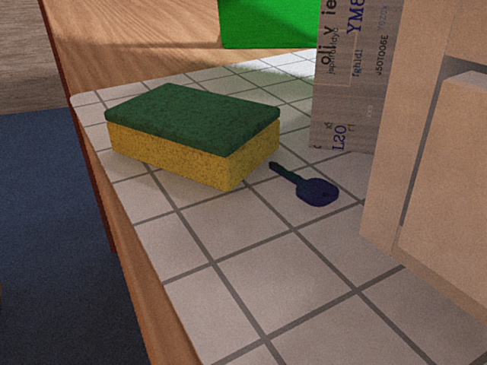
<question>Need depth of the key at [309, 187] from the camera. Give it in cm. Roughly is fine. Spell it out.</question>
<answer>twenty centimetres</answer>
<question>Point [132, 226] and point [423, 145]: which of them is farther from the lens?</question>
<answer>point [132, 226]</answer>
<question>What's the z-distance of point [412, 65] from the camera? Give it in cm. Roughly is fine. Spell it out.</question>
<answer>twelve centimetres</answer>
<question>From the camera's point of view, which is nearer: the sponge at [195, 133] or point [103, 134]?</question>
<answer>the sponge at [195, 133]</answer>
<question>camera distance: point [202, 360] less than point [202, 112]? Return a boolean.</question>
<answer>true</answer>
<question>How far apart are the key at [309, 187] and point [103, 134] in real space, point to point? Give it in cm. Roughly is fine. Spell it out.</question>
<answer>fourteen centimetres</answer>
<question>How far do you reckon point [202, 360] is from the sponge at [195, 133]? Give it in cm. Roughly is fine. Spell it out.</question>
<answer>eleven centimetres</answer>
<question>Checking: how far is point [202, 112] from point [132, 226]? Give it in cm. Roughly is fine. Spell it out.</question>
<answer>eight centimetres</answer>
